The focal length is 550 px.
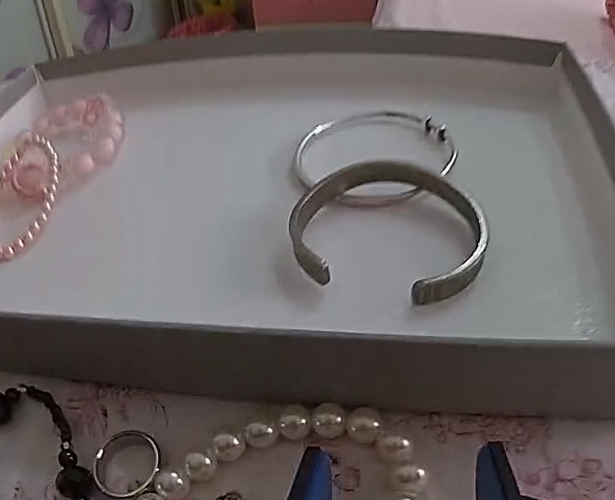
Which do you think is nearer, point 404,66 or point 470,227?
point 470,227

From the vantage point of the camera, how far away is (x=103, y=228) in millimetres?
221

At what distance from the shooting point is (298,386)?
5.43 inches

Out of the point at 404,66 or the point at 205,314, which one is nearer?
the point at 205,314

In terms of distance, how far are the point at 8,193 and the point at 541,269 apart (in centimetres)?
24.4

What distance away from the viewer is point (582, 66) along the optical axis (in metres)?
0.226

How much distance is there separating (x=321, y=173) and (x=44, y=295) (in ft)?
0.398

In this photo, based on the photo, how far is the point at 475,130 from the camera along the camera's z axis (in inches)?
9.61

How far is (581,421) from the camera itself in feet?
0.427

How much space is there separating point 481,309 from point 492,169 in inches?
3.15

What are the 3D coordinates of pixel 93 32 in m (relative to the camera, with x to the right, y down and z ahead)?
(-0.706, -0.704, 1.589)

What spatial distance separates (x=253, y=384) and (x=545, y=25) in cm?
132.1

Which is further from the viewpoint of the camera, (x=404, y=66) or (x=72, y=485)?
(x=404, y=66)

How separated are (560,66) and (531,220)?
11.4 centimetres

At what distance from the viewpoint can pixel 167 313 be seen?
0.179 m

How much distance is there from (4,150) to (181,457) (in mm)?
236

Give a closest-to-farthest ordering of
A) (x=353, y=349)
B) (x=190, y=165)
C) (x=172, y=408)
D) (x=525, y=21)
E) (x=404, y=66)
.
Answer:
(x=353, y=349) → (x=172, y=408) → (x=190, y=165) → (x=404, y=66) → (x=525, y=21)

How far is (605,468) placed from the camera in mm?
119

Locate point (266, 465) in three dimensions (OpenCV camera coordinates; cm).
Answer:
(-1.2, 5.5, 13.5)

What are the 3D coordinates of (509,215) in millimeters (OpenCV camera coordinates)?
(74, -14, 196)

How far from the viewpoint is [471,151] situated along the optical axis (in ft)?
0.757

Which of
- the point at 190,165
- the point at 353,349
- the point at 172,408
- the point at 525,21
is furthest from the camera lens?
the point at 525,21

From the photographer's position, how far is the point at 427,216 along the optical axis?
200 mm
